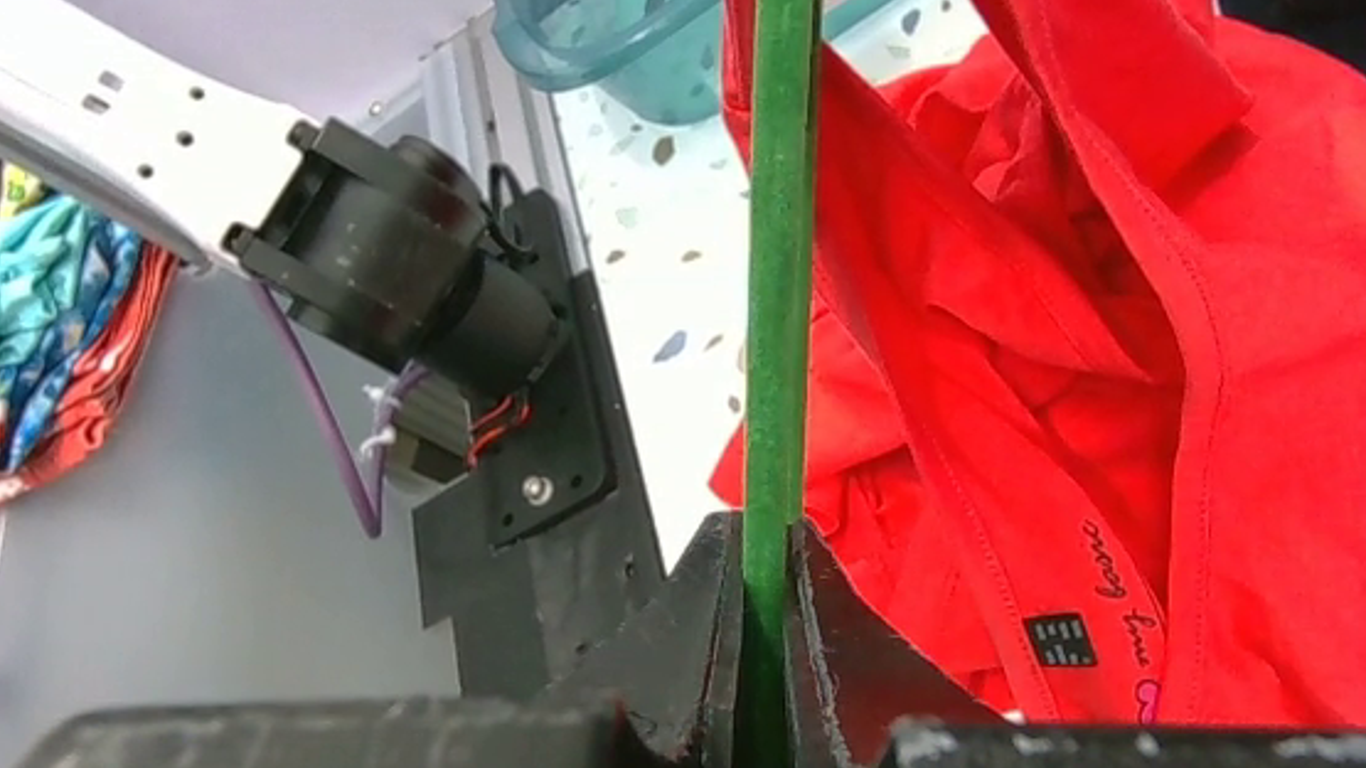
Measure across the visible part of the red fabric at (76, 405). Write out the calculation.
Actual span ≈ 19.2 cm
Edges: (5, 501), (171, 281)
Span in the image = √((171 − 5)² + (501 − 281)²) = 276 px
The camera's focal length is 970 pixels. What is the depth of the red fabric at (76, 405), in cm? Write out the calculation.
Depth = focal length × actual span ÷ span in the image = 970 × 19.2 ÷ 276 = 67.5 cm
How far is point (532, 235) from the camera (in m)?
0.523
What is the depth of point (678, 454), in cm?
43.0
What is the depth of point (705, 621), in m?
0.100
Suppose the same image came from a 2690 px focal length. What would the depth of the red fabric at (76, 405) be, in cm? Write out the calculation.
Depth = focal length × actual span ÷ span in the image = 2690 × 19.2 ÷ 276 = 187.1 cm
